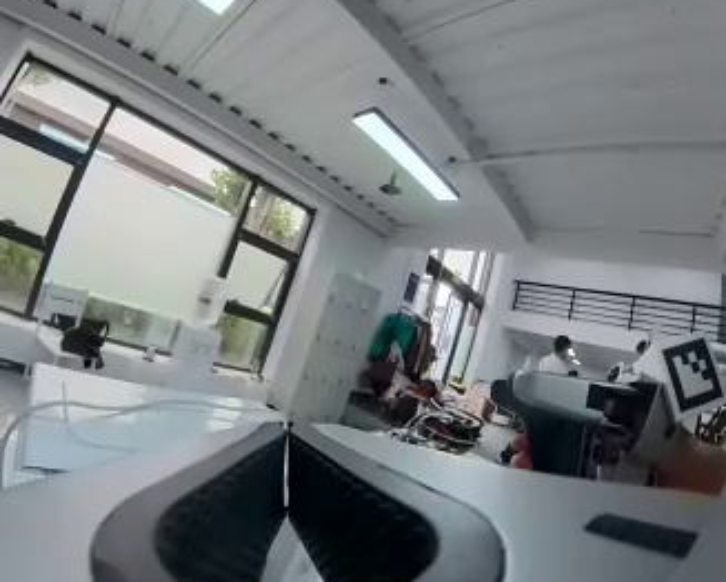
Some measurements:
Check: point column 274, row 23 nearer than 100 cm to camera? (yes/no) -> no
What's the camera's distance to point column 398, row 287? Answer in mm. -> 5261 mm
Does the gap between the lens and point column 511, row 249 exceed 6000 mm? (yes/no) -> no
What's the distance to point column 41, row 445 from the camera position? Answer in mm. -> 223 mm
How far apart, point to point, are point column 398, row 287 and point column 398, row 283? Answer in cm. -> 7 cm
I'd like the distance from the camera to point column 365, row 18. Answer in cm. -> 144 cm
